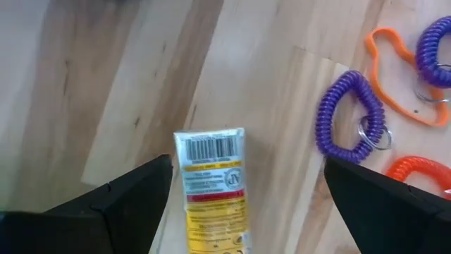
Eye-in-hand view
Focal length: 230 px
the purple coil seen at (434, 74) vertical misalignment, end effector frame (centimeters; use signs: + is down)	-4
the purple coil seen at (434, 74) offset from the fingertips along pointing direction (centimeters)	4
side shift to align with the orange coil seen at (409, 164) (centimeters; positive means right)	11
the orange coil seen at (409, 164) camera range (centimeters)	14
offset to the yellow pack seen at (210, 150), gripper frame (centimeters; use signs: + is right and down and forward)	[-2, -1, 1]
